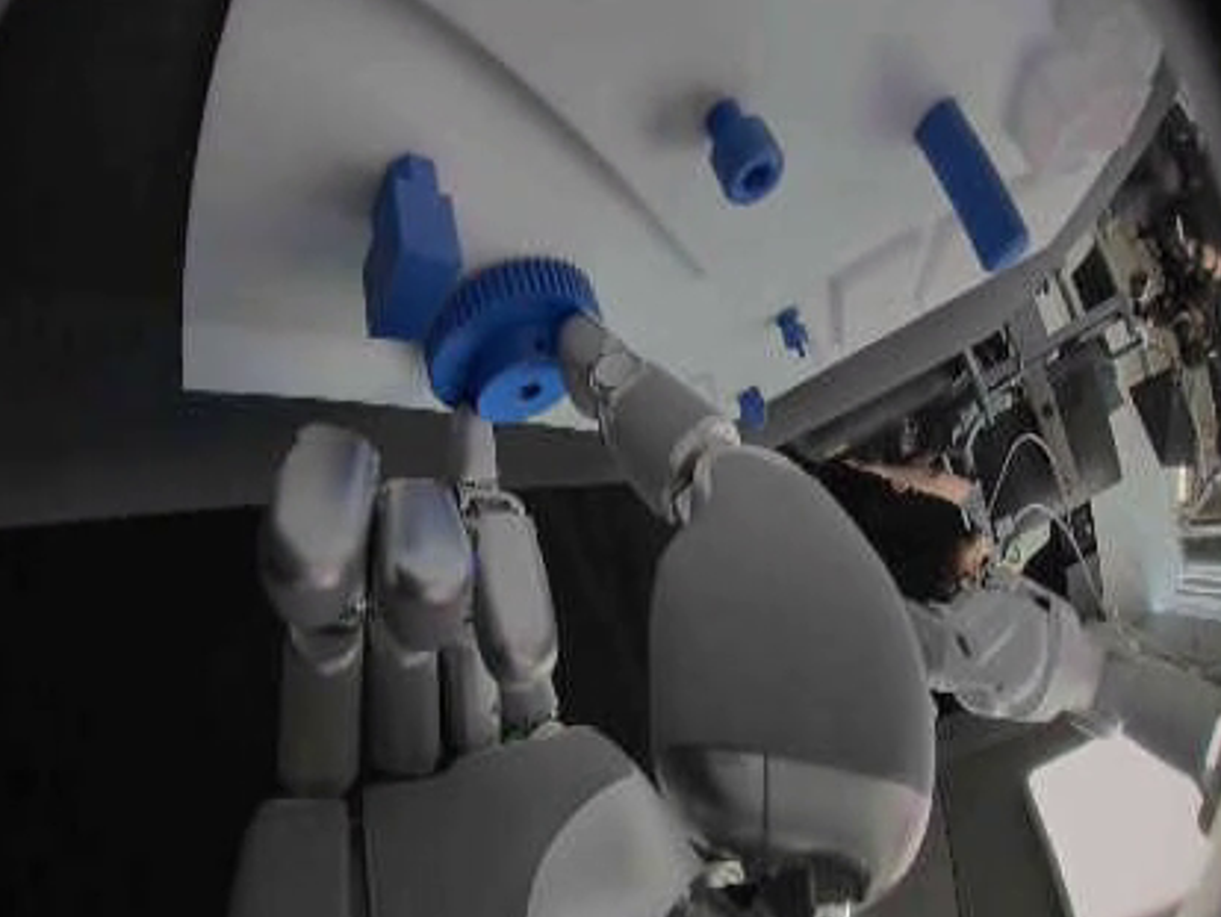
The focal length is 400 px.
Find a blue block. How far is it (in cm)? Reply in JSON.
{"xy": [408, 240], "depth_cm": 5.9}
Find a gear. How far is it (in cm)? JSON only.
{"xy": [502, 340], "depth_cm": 11.5}
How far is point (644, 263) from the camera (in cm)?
12.3
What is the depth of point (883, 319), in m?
0.210
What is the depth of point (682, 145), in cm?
6.8
